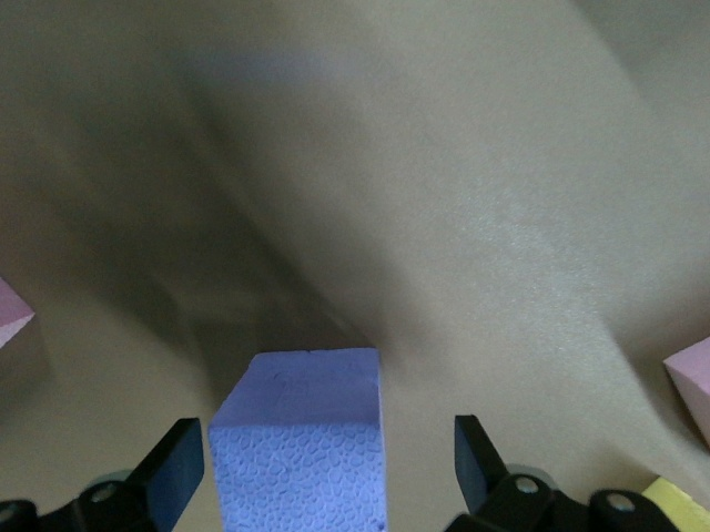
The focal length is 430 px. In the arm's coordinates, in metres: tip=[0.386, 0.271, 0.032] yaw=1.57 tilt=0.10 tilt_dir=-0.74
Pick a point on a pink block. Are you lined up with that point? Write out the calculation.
Pink block: at (16, 313)
Where the gripper would land: (329, 423)
Offset right in the picture ≈ -0.148 m
Offset up in the picture ≈ 0.035 m
Picture right, in the arm's axes = (cos(yaw), sin(yaw)) = (cos(1.57), sin(1.57)) = (0.001, 1.000)
Picture up, in the arm's axes = (-sin(yaw), cos(yaw)) = (-1.000, 0.001)
Move = offset right · picture right + offset up · picture up = -0.148 · (0.001, 1.000) + 0.035 · (-1.000, 0.001) = (-0.035, -0.148) m
New position = tip + move = (0.386, 0.271) + (-0.035, -0.148) = (0.351, 0.123) m
Length of the move = √((-0.035)² + (-0.148)²) = 0.152 m
Lined up (within 0.02 m)? 0.152 ≥ 0.02, so no
